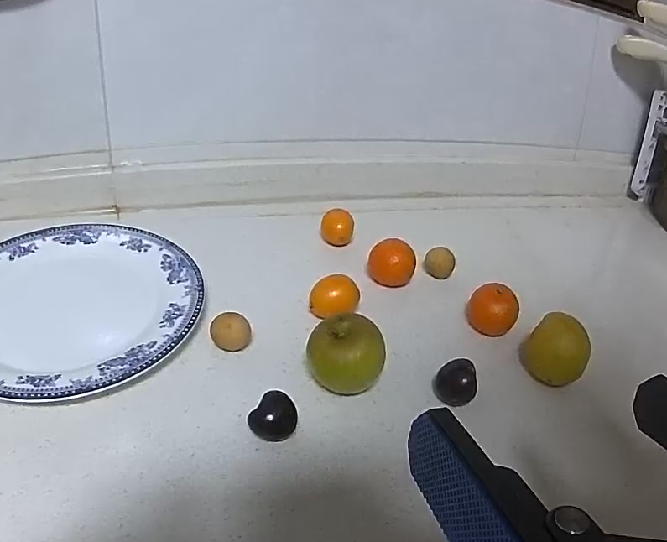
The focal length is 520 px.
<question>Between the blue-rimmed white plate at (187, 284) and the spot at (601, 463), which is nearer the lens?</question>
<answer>the spot at (601, 463)</answer>
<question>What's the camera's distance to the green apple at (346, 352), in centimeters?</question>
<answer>30.1 centimeters</answer>
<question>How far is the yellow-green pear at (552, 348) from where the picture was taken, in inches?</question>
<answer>13.1 inches</answer>
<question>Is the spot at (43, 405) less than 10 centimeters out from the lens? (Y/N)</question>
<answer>N</answer>
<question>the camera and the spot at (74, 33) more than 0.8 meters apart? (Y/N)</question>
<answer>N</answer>
